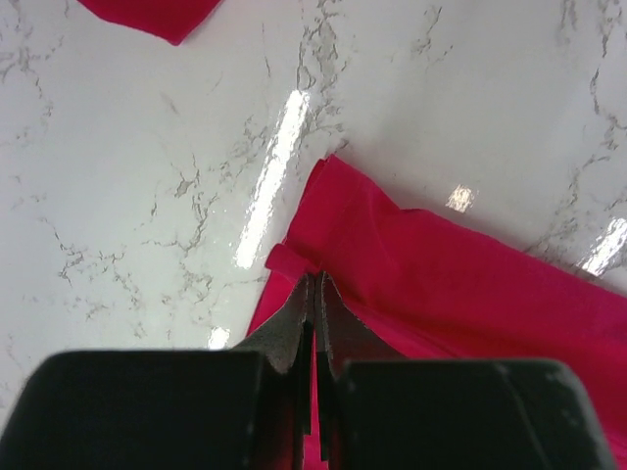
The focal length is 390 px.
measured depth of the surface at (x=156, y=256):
21 centimetres
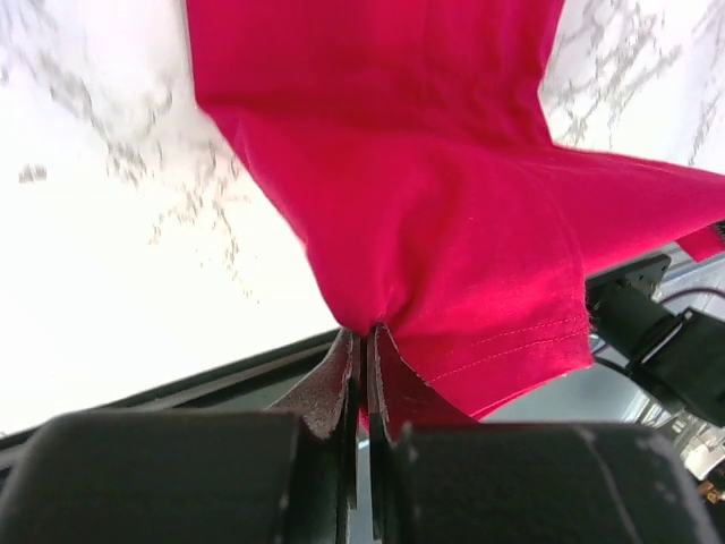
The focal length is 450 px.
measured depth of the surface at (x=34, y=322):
21 centimetres
